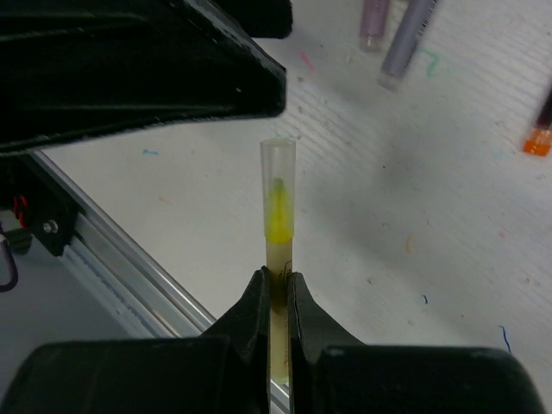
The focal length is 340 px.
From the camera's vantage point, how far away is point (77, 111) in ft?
0.270

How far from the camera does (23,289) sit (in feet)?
1.349

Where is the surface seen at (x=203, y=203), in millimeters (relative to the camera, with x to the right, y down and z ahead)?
(-57, -7, 243)

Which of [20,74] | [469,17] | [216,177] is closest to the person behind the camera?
[20,74]

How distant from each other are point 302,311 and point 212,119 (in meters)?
0.057

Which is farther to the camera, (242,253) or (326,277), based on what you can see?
(242,253)

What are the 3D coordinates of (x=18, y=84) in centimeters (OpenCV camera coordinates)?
(-6.1, -3.0, 7.8)

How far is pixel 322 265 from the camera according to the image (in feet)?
0.695

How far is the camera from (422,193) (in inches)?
6.84

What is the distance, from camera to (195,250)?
260 millimetres

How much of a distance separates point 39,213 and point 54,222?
25 millimetres

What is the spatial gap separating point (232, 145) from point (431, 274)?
142 millimetres

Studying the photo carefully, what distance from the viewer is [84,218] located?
31.4cm

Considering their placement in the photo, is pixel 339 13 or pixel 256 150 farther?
pixel 256 150

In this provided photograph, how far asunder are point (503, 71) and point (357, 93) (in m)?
0.064

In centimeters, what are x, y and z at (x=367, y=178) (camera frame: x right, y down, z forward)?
(4.6, -1.8, 18.5)

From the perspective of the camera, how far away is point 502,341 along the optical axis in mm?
174

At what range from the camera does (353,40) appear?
0.557ft

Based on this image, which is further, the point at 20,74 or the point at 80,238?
the point at 80,238

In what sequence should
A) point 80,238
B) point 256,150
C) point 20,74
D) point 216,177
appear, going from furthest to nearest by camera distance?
1. point 80,238
2. point 216,177
3. point 256,150
4. point 20,74

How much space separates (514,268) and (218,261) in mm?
183

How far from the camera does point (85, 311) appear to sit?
14.03 inches

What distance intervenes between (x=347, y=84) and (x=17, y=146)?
0.479ft
